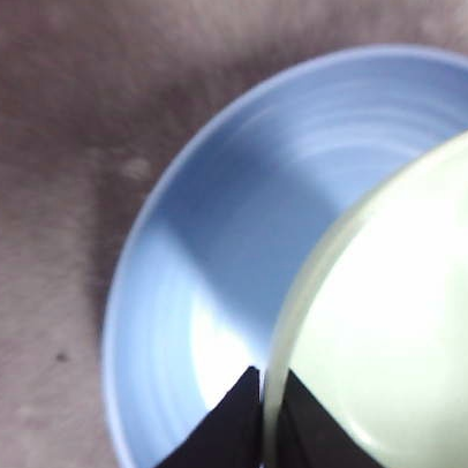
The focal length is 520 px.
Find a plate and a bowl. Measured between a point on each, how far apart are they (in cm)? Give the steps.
Plate: at (202, 279), depth ≈ 18.2 cm
Bowl: at (467, 325), depth ≈ 17.1 cm
Difference in the image plane ≈ 8.9 cm
Depth difference = 18.2 - 17.1 = 1.1 cm
Total distance = sqrt(difference in the image plane^2 + depth difference^2) = sqrt(8.9^2 + 1.1^2) = 9.0 cm
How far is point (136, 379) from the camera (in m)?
0.17
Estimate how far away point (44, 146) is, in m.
0.17
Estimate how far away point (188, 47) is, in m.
0.18
